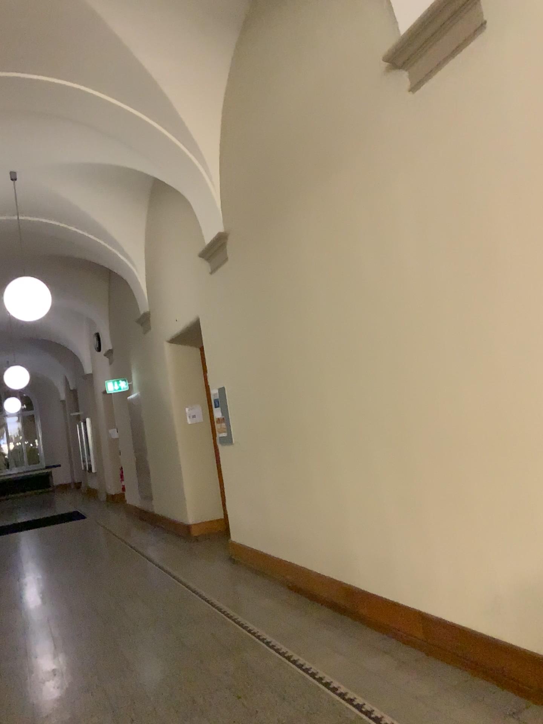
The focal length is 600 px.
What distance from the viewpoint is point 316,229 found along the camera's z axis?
4.16 m

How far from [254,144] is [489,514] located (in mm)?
3442

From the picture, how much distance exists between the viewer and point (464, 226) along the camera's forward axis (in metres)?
2.89

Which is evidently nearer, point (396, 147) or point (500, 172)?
point (500, 172)

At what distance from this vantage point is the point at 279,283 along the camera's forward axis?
15.5ft

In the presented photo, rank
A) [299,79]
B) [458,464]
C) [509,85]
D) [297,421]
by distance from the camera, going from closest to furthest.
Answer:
[509,85] → [458,464] → [299,79] → [297,421]

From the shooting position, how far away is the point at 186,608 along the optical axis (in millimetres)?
4832

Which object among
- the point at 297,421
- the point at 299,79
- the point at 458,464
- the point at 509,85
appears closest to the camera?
the point at 509,85

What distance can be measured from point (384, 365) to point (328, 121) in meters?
1.63

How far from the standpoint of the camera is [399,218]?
11.0 feet

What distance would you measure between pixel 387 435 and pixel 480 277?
1.22 meters

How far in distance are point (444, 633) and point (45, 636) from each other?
3.05 meters

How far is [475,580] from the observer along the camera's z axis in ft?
10.0

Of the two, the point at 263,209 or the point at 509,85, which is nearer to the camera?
the point at 509,85

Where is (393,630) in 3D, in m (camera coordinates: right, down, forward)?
(0.76, 1.70, 3.69)

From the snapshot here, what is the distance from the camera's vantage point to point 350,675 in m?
3.26

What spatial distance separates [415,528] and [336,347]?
1274 millimetres

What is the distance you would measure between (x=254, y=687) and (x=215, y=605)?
1.53m

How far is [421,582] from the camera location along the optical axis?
3.47 meters

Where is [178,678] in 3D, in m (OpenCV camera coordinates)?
(-0.55, 1.93, 3.57)

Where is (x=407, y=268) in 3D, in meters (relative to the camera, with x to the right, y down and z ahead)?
(0.76, -0.47, 3.32)

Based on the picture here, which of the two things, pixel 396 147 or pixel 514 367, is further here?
pixel 396 147

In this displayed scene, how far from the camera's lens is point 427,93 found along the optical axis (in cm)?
304
